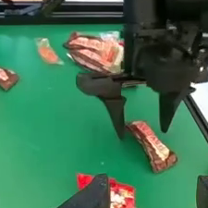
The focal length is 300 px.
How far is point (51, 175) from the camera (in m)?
0.395
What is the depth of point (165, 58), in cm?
33.9
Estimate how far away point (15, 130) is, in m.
0.436
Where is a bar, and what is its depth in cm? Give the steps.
Location: (152, 145)
Edge pixels: (139, 121), (168, 169)
Span in pixels = √((168 − 139)² + (169 − 121)²) = 56 px
Physical span ≈ 8.2 cm
Distance = focal length × physical span ÷ span in pixels = 300 × 8.2 ÷ 56 = 43.9 cm
